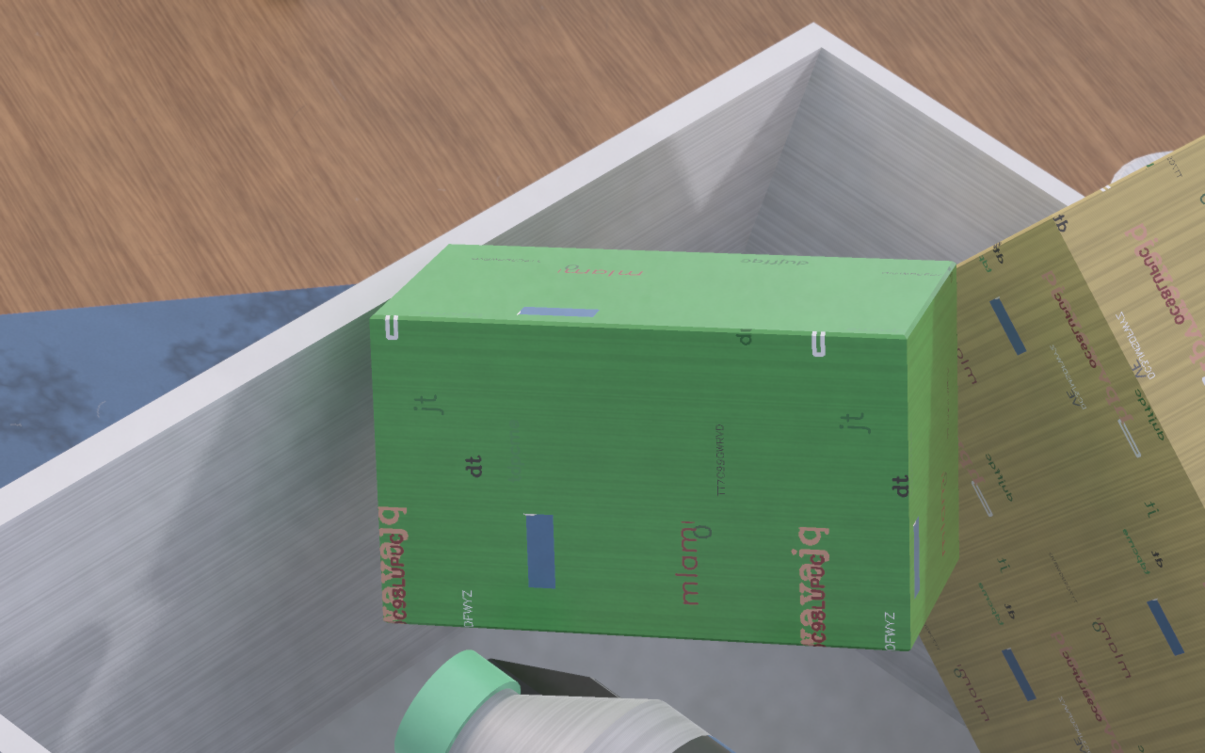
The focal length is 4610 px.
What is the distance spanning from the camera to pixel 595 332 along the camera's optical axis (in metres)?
1.06

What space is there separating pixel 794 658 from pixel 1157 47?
5.660 ft

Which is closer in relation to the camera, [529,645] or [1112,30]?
[529,645]

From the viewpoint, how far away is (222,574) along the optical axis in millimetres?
1122

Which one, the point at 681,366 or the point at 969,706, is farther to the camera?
the point at 969,706

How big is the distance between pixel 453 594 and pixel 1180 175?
198 mm

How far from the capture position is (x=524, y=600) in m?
1.08

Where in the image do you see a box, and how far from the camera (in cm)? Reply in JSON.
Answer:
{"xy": [668, 444], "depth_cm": 106.3}

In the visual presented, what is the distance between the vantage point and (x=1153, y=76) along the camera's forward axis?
295.9 cm

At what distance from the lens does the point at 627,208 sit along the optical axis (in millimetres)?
1205

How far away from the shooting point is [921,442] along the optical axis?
1.07 metres

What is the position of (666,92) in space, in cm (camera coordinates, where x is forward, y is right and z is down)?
(278.1, 3.9, -17.1)

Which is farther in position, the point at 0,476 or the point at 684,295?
the point at 0,476

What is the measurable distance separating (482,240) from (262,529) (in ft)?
0.29

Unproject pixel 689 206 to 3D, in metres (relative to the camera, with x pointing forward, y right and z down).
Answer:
(1.242, 0.023, -0.046)

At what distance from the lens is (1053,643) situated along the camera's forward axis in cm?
115.9

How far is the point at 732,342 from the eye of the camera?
1052mm

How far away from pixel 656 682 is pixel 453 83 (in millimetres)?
1458
